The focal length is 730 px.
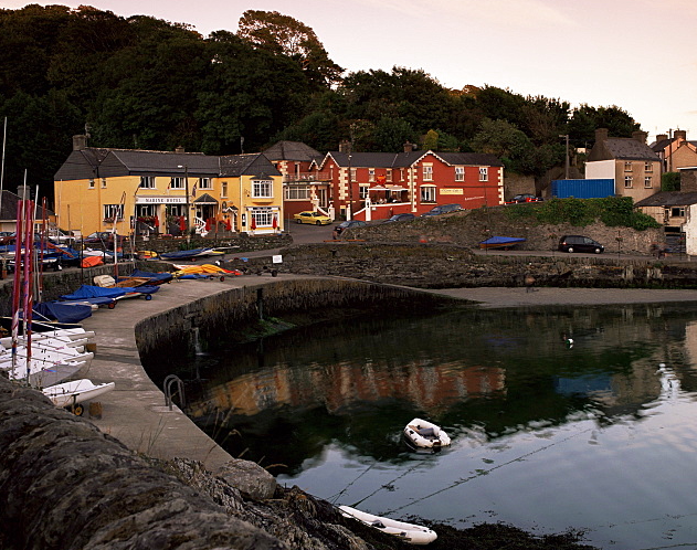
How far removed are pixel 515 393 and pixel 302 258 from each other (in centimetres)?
2772

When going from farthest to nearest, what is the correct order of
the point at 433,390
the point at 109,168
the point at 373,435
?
the point at 109,168 → the point at 433,390 → the point at 373,435

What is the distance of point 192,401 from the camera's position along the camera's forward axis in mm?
25086

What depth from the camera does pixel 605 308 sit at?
45.5 meters

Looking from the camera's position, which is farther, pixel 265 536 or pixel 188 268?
pixel 188 268

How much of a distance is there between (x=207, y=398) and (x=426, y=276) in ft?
99.7

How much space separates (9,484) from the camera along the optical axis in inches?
181

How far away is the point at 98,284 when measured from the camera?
3534 cm

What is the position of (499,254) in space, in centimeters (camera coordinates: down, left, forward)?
(-157, -1152, 5537)

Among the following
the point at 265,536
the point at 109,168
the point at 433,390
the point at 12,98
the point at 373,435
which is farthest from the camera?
the point at 12,98

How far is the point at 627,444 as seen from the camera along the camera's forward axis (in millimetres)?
20153

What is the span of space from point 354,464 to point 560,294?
1337 inches

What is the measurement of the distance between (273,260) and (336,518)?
1542 inches

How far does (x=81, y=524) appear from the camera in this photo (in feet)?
12.8

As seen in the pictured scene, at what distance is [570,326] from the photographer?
39.8 metres

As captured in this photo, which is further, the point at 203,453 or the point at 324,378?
the point at 324,378

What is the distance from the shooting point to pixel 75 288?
35.9 meters

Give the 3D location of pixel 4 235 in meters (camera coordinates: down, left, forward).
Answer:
(-2.54, 21.90, 47.12)

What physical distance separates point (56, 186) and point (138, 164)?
906cm

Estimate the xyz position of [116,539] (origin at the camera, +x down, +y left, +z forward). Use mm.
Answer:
(1281, 1125, 3661)

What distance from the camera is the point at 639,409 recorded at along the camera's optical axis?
23727mm

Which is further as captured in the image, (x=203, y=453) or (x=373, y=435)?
(x=373, y=435)

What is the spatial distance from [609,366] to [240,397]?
15.1 m
